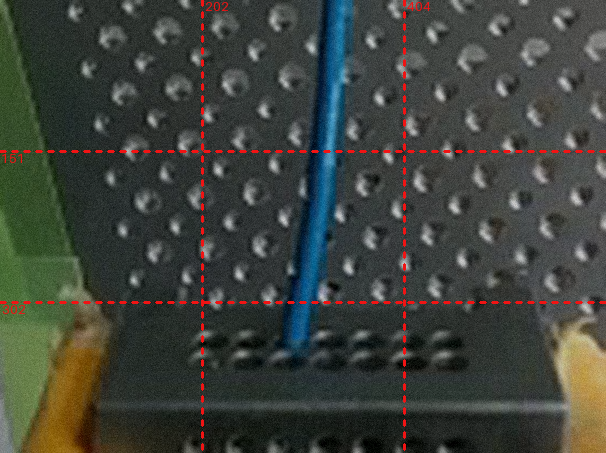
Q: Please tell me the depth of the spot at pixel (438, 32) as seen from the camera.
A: About 42.4cm.
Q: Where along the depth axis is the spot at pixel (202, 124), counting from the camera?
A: About 44.8cm.
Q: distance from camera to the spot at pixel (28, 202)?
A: About 47.4cm.
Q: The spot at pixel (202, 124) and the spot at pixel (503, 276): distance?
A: About 11.6cm.
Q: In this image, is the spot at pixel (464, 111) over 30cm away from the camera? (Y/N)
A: Y.
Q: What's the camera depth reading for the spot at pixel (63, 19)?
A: About 44.2cm.
